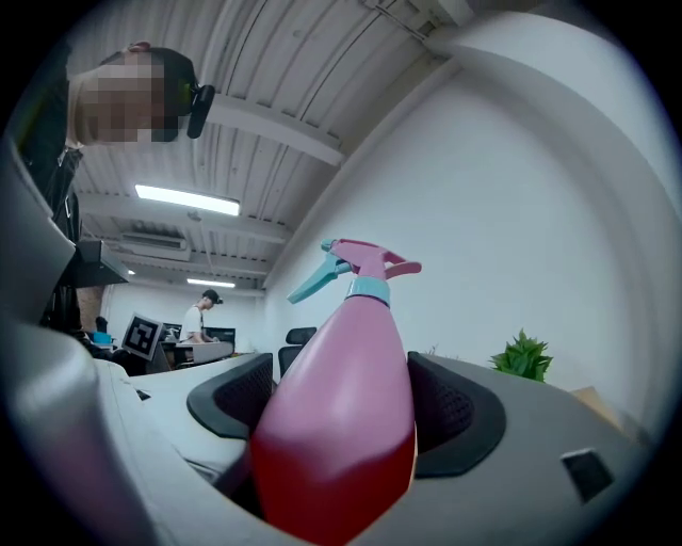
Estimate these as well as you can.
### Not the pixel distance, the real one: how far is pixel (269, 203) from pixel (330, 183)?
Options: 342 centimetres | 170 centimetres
170 centimetres

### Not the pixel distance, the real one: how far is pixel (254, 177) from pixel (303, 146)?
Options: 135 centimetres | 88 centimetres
135 centimetres

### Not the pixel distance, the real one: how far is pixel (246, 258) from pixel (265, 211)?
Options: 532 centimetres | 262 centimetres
262 centimetres

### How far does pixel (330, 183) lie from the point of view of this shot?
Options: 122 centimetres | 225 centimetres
225 centimetres

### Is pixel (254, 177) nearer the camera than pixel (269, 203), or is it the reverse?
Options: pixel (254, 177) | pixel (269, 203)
pixel (254, 177)

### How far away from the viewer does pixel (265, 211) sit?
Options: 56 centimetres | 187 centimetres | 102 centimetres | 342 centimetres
342 centimetres

